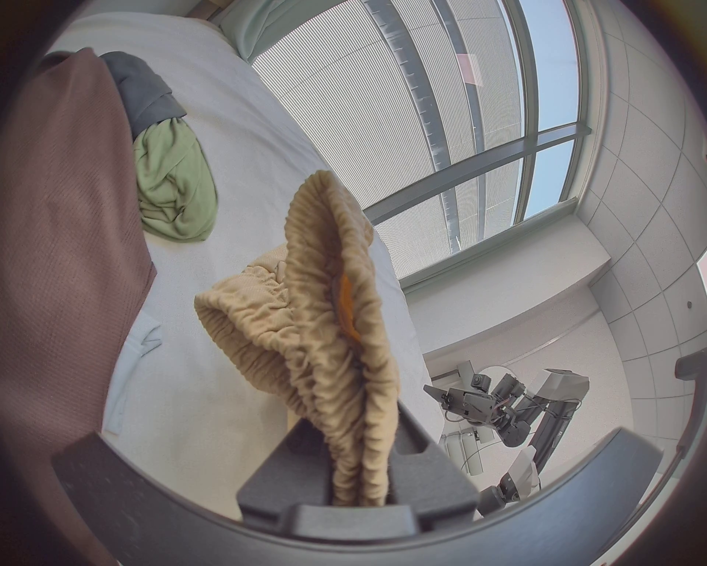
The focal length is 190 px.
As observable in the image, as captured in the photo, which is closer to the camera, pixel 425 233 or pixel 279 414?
pixel 279 414

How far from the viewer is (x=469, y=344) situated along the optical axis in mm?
2087

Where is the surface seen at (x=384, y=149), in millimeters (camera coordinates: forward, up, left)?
(1078, 872, -201)

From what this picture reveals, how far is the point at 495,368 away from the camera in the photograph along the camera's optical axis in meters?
2.01

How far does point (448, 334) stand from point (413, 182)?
1.55 meters

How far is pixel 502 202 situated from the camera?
1.52 meters

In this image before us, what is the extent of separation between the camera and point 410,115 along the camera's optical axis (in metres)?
0.89

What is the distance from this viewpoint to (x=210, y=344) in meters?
0.14

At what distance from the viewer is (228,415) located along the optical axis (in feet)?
0.41

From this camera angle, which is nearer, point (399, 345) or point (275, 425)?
point (275, 425)

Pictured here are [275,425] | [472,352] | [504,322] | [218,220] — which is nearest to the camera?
[275,425]

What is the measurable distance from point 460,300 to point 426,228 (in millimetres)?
907

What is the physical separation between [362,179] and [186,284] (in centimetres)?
135.9

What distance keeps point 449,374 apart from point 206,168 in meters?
2.77

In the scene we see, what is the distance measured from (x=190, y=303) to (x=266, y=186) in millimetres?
258

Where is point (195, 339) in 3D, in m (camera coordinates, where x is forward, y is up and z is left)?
(0.129, -0.048, 0.133)

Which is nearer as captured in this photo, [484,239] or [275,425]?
[275,425]

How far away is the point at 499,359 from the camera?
202.0 centimetres

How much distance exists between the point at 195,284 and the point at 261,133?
417 millimetres

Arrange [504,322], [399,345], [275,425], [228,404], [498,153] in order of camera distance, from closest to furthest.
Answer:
[228,404] < [275,425] < [399,345] < [498,153] < [504,322]

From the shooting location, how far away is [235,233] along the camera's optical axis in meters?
0.21

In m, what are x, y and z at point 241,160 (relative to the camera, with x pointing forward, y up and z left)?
(0.261, 0.208, 0.189)

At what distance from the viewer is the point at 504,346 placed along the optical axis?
2035 mm
